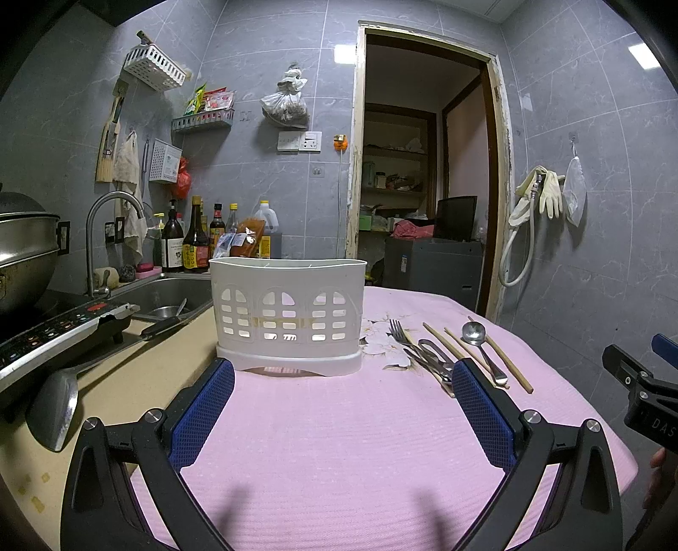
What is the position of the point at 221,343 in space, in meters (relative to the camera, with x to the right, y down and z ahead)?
(-0.146, 0.071, 0.290)

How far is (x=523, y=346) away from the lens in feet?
1.164

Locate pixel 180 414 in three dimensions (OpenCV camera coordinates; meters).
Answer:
(-0.052, 0.042, 0.065)

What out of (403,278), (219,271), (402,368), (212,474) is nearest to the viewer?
(212,474)

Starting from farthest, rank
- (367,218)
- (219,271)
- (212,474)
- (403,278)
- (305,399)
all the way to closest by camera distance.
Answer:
(367,218) → (403,278) → (219,271) → (305,399) → (212,474)

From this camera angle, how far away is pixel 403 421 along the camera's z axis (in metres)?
0.209

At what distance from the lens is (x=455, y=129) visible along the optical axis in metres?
1.681

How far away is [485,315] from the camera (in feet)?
3.712

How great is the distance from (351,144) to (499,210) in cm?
73.6

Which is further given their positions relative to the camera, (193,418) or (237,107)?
(237,107)

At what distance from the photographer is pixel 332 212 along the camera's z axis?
38.13 inches

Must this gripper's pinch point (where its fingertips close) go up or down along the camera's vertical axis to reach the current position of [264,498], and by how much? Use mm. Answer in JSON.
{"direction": "down", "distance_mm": 100}

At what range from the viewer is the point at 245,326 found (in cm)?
27.4

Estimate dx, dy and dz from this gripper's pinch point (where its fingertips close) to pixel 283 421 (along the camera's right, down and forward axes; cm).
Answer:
(-4.9, 8.3, 7.2)

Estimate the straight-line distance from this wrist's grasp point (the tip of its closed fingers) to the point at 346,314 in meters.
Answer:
0.157

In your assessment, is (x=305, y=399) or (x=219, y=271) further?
(x=219, y=271)

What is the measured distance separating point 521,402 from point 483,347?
0.474 feet

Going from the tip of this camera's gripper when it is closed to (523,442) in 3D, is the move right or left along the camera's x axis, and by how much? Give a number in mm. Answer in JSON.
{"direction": "right", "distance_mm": 56}

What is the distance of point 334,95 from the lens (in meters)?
0.855

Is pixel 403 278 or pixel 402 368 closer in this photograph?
pixel 402 368

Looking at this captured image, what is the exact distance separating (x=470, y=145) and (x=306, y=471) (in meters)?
1.976

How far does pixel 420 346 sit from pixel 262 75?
1.180 meters

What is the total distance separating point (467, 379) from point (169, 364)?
317 millimetres

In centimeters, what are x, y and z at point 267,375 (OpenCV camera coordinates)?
(-8.4, 10.3, 27.9)

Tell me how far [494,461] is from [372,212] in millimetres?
2194

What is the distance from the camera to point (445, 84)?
1.616 meters

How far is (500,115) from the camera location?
88.8 cm
